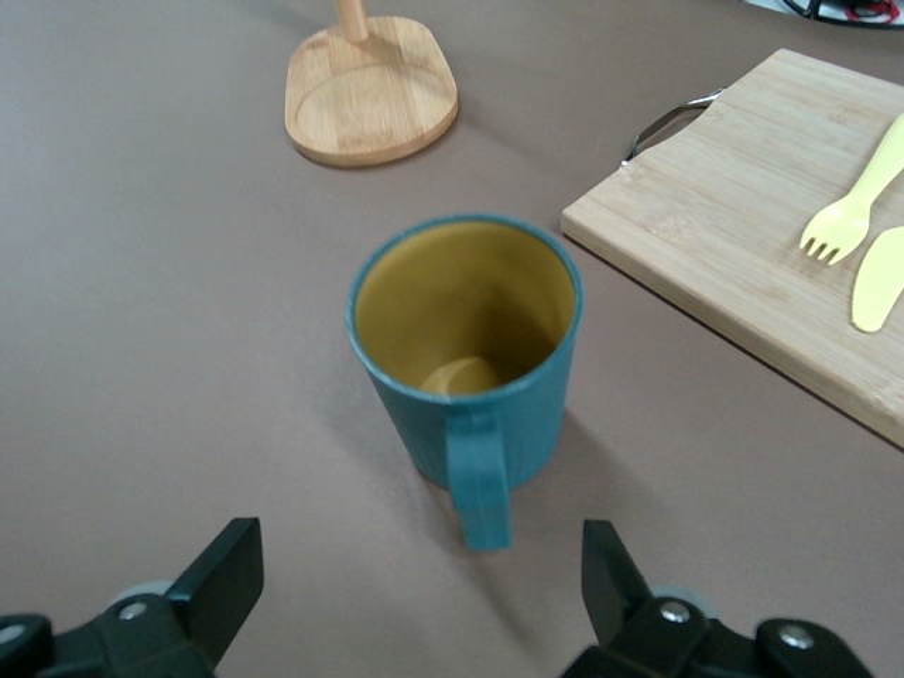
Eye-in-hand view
Is the cutting board near (x=704, y=215) to the gripper's left or to its right?
Right.
Along the approach axis only, how far from the fingertips to the cup? Answer in centimeters.
10.2 centimeters.
The cup — left of the gripper or not?
No.
How far sideways must you move the gripper to be aligned with the handle near (x=475, y=452)? Answer in centimeters.
1.6 centimeters to the right.
How far must I push the gripper forward so the fingertips line up with the handle near (x=475, y=452)? Answer in centimeters.
0.7 centimeters.
How far is the cutting board near (x=704, y=215) beyond where the jaws currently end, along the gripper axis? Answer in centimeters.
15.8 centimeters.
In image space from the wrist cam, does the gripper go up or down toward the handle near (x=475, y=452)?
Up.
